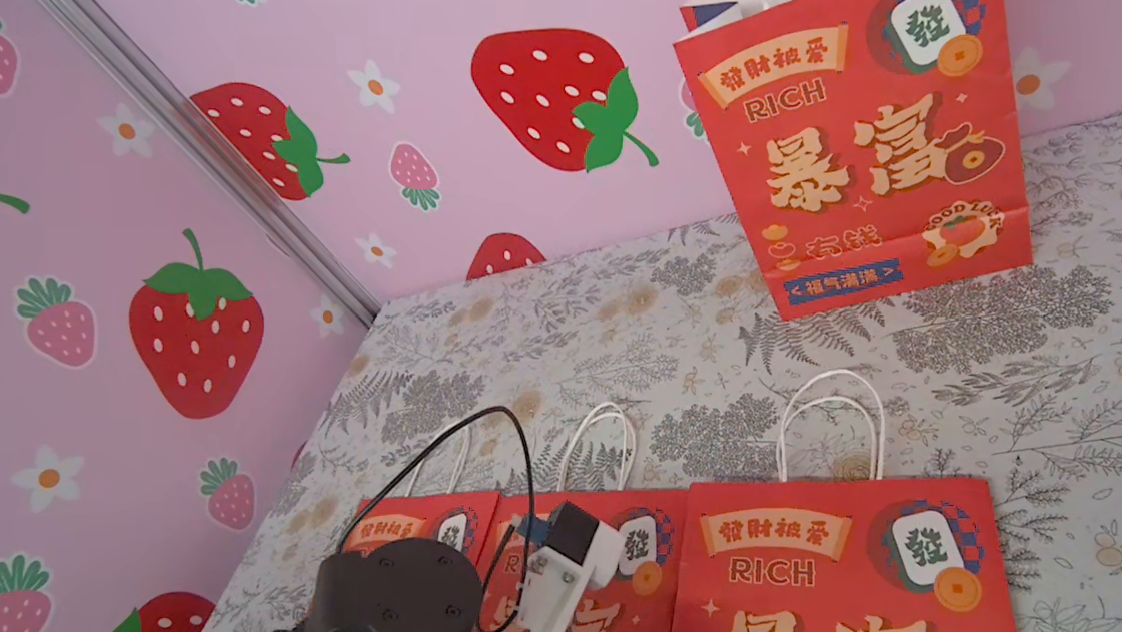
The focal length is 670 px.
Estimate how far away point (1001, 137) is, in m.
0.485
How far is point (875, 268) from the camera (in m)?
0.587
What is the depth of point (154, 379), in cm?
81.9
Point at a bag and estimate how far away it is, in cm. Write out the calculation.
Pixel: (848, 50)
Edge pixels: (681, 70), (1005, 32)
Size in the image = √((1005 − 681)² + (70 − 32)²) = 326 px
Real size ≈ 21.5 cm
Depth = focal length × real size ÷ size in the image = 670 × 21.5 ÷ 326 = 44.2 cm
